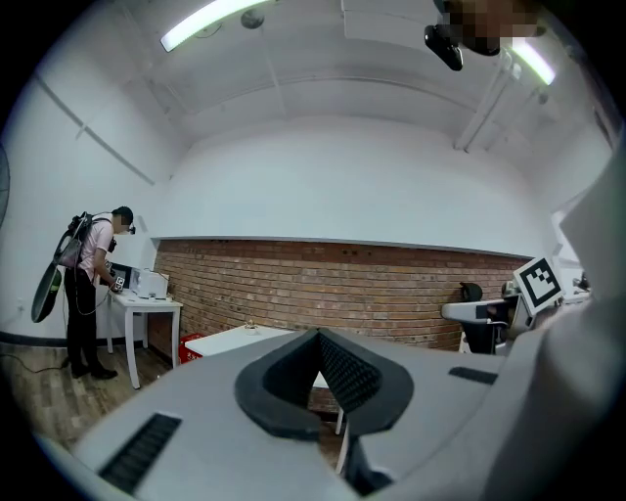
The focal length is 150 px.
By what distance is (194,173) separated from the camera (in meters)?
1.434

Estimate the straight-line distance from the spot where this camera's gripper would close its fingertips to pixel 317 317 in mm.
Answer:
985

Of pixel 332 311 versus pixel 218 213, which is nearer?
pixel 332 311

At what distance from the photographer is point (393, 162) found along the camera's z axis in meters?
1.104

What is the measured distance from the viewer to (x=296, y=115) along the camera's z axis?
146.8 cm

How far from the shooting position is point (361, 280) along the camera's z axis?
1.043 meters

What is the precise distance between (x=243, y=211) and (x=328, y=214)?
719 mm

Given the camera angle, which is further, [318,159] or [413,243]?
[318,159]

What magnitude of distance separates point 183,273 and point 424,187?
2.421 m

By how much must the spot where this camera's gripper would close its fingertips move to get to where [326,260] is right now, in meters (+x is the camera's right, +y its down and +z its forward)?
(0.081, 0.013, 1.001)

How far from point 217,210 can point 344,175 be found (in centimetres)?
118.3

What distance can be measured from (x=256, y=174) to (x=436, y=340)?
6.892 feet

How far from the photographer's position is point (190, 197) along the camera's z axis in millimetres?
1321

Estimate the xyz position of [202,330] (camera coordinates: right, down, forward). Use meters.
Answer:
(-1.005, 0.706, 1.049)

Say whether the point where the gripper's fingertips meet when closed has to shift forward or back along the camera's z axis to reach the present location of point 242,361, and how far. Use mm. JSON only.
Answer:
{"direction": "back", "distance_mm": 50}

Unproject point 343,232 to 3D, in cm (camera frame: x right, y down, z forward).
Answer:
(20.4, -13.7, 100.9)

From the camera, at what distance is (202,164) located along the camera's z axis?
1.456m

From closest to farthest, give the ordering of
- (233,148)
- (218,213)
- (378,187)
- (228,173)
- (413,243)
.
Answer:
(413,243)
(378,187)
(218,213)
(228,173)
(233,148)

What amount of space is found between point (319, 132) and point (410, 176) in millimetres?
1027

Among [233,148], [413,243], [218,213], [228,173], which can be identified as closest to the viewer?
[413,243]

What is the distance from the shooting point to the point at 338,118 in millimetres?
1352

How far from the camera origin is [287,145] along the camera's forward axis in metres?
1.319

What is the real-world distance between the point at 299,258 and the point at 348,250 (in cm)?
38.3

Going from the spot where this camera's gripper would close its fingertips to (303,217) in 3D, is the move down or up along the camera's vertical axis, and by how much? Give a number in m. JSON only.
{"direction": "up", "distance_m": 0.309}

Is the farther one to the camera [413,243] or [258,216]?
[258,216]

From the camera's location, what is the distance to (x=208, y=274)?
1190 millimetres

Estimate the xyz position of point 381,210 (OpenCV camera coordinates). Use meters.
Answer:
(0.499, -0.306, 1.014)
